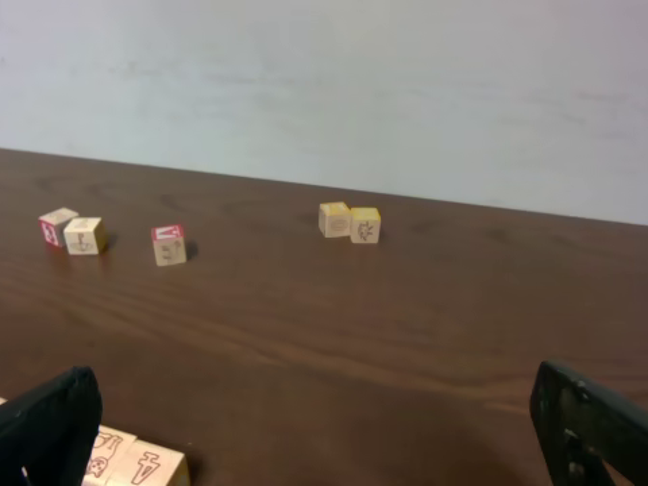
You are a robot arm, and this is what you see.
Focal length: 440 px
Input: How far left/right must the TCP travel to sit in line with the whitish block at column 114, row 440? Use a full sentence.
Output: Measured sideways from the fingers, the position of the whitish block at column 114, row 440 is 0.106 meters to the left.
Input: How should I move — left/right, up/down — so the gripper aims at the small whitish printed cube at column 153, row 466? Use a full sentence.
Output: To line the gripper up with the small whitish printed cube at column 153, row 466, it should move 0.080 meters to the left and 0.128 meters down.
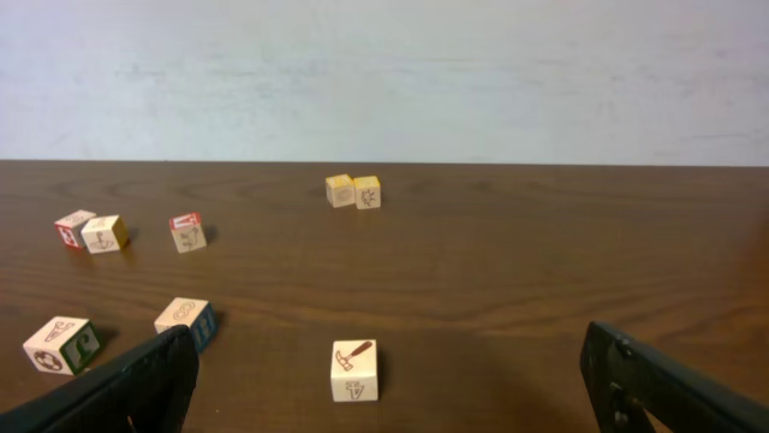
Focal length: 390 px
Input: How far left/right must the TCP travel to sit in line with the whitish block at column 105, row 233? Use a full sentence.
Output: Measured sideways from the fingers, the position of the whitish block at column 105, row 233 is 0.293 meters to the left.
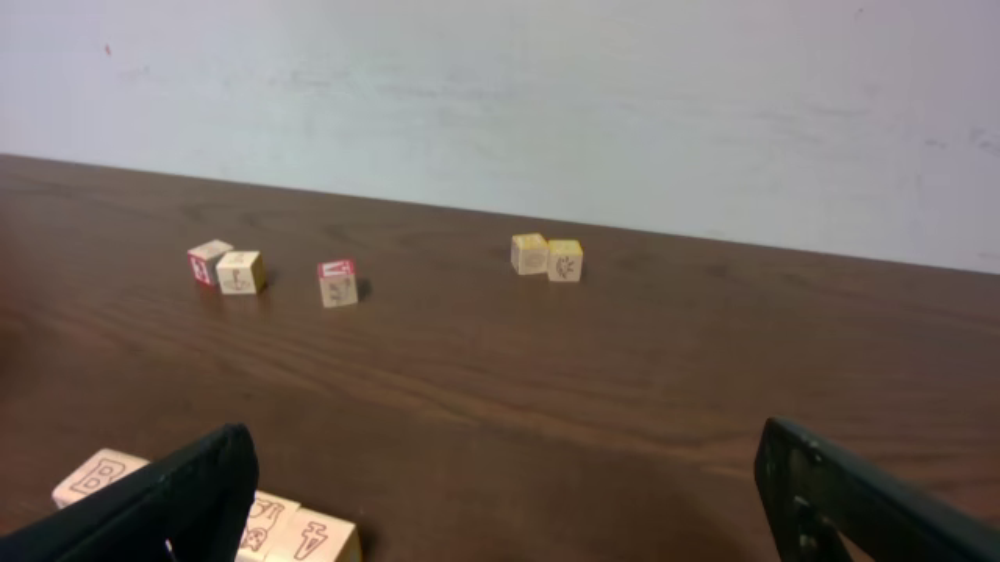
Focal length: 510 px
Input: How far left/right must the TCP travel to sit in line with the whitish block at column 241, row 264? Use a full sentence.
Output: Measured sideways from the fingers, the position of the whitish block at column 241, row 264 is 0.220 meters to the left.
